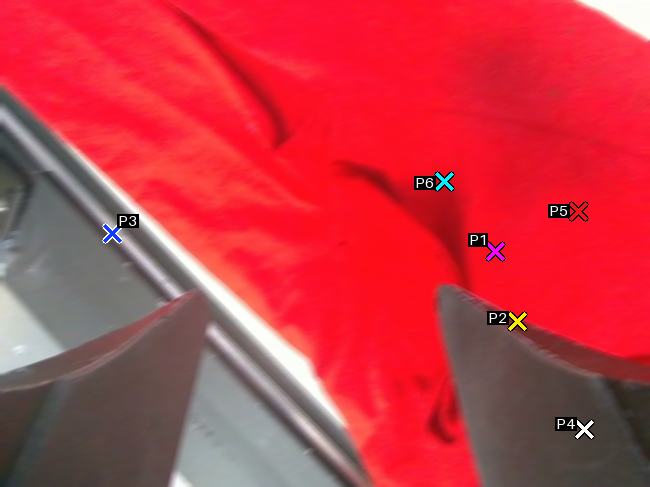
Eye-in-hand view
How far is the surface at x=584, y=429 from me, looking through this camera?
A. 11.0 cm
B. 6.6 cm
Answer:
B
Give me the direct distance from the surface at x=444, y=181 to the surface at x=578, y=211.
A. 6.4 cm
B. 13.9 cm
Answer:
A
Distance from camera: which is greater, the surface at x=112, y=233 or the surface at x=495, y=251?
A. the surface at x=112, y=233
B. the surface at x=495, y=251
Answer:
A
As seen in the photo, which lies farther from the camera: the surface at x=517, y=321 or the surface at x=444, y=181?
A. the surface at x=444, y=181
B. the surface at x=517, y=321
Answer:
A
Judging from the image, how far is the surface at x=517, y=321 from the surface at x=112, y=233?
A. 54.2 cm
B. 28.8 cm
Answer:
B
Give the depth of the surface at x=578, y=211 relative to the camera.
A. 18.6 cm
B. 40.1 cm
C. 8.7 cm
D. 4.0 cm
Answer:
A
